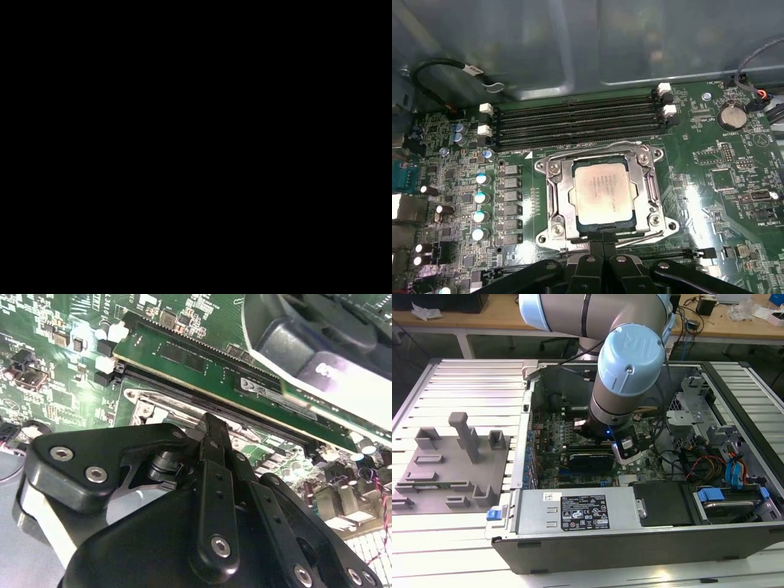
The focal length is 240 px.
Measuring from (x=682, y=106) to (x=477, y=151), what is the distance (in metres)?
0.18

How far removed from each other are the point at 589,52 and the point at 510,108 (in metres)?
0.09

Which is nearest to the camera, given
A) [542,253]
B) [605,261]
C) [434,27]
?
[605,261]

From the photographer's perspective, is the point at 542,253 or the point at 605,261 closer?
the point at 605,261

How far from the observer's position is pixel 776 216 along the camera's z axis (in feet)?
0.57

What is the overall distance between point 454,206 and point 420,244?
1.36 inches

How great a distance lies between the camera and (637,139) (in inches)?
7.96

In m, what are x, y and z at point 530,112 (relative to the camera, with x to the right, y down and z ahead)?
(-0.050, -0.033, 0.211)

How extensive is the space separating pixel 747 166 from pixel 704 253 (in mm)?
79

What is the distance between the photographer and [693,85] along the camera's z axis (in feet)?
0.71

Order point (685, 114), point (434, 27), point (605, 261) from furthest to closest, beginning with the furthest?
point (685, 114) → point (434, 27) → point (605, 261)

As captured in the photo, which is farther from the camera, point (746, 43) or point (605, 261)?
point (746, 43)

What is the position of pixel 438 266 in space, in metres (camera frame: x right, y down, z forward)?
(-0.109, 0.085, 0.174)

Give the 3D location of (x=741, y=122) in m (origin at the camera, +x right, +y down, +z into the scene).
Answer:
(0.125, -0.022, 0.194)

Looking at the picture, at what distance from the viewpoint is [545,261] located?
109 mm

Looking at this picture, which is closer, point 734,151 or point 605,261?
point 605,261

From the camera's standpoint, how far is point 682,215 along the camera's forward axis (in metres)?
0.18

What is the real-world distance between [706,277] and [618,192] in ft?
0.29

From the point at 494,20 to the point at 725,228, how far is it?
0.21 meters

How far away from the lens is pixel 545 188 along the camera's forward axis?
0.626 feet

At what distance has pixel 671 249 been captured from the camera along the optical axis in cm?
16.9

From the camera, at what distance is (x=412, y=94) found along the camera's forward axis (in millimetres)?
186

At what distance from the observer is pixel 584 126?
0.672 feet
